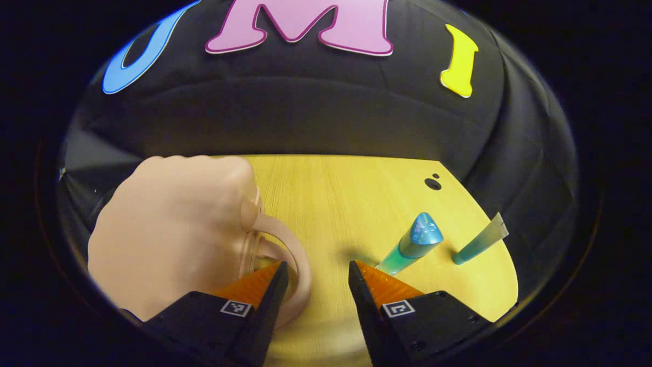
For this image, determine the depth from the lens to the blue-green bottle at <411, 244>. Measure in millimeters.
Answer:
137 mm.
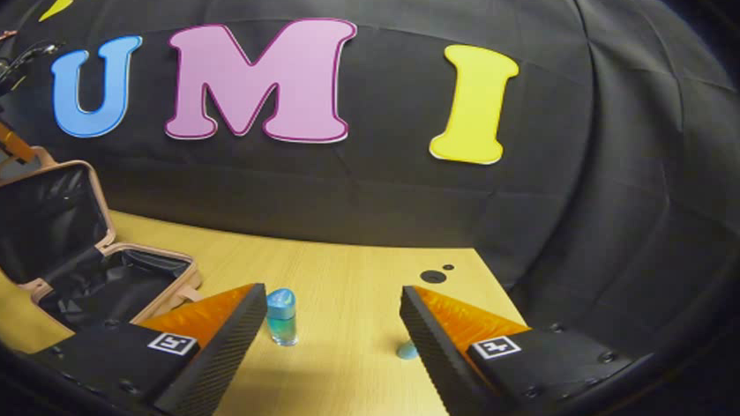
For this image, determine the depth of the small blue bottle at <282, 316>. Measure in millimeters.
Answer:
295 mm.
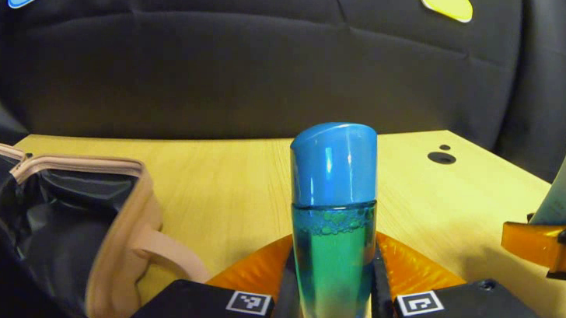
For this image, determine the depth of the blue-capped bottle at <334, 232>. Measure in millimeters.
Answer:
101 mm.
